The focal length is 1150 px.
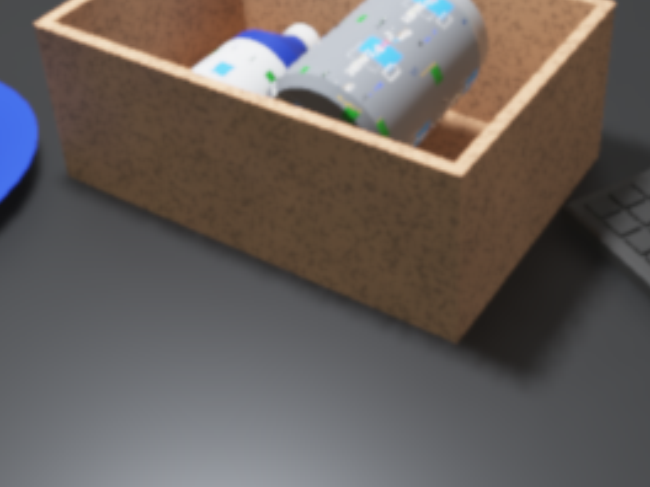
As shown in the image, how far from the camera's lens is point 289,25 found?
861 millimetres

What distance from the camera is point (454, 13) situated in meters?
0.69

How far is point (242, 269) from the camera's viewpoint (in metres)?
0.71

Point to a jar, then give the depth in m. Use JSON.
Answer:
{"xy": [392, 62], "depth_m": 0.657}

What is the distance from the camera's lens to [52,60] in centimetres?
72.1

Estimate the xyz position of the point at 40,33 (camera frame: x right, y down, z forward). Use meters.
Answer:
(-0.177, -0.131, 0.711)

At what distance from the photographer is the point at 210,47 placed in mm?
860

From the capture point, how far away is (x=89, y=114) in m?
0.73

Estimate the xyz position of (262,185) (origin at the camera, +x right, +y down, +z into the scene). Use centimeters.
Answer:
(-3.7, -3.4, 67.4)

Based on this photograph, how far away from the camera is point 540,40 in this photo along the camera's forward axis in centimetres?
73.7

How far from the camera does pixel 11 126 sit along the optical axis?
80.7 centimetres
